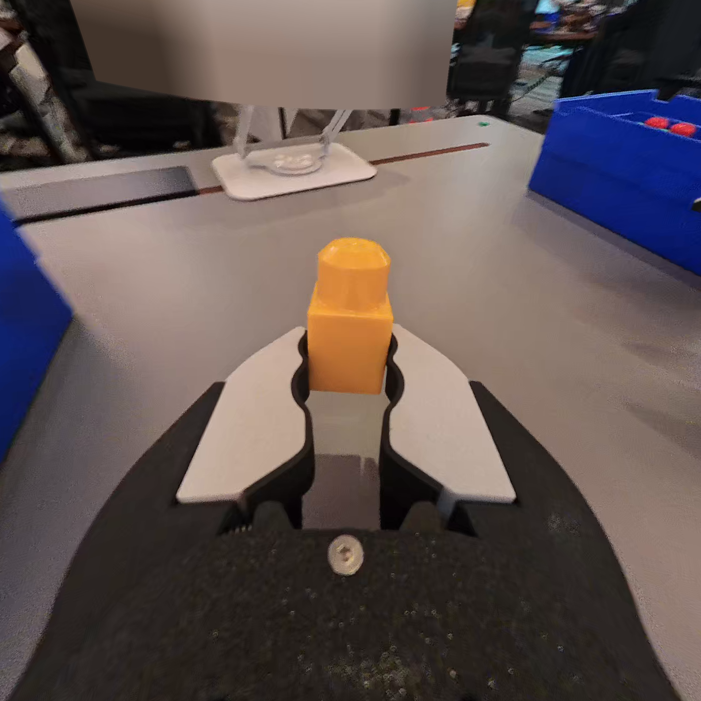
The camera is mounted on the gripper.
Prompt: Say the depth of the spot at (106, 139).
[A] 1.3 metres
[B] 2.7 metres
[C] 5.9 metres
[D] 0.6 metres
Response: A

Prompt: Can you tell how far the spot at (72, 149) is from the camera?
[A] 1.1 metres
[B] 1.9 metres
Response: B

Prompt: Tell me how far into the scene the spot at (698, 42) sits, measured from the camera.
[A] 0.2 metres
[B] 1.5 metres
[C] 0.3 metres
[D] 0.7 metres
Response: B

Prompt: How far away from the viewer does the spot at (317, 302) sit? Answer in metres. Round it.
Response: 0.1 metres

